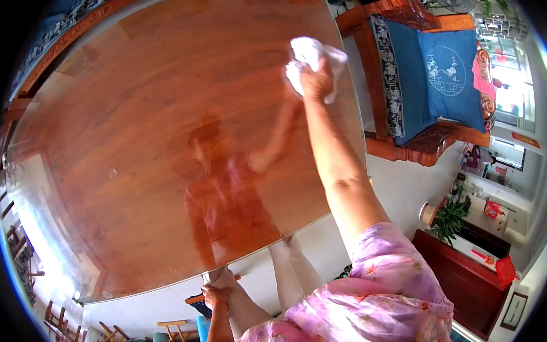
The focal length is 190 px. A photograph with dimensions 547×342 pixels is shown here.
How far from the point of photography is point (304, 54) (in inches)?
15.84

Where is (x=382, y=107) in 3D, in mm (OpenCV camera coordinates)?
(588, -343, 837)

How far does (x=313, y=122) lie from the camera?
1.248ft

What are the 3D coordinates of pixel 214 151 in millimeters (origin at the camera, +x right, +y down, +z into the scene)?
(-144, -47, 437)

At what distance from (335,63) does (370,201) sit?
372 mm

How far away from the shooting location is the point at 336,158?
0.33 m

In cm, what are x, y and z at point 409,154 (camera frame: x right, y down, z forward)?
(74.9, -9.0, 82.4)

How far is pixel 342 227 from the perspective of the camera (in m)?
0.28

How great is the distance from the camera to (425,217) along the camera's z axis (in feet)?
6.88

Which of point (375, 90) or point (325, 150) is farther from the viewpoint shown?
point (375, 90)

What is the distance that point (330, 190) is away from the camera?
32.5 centimetres

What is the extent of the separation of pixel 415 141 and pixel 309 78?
0.91 meters

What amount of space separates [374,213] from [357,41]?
0.99 metres

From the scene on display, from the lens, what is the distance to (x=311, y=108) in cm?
38.7

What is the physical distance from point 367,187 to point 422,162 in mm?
759

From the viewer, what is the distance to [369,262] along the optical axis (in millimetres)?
190

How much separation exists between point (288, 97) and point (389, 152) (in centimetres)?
78.9

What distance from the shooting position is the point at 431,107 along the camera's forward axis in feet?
2.85

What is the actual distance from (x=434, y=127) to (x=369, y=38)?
82.4cm
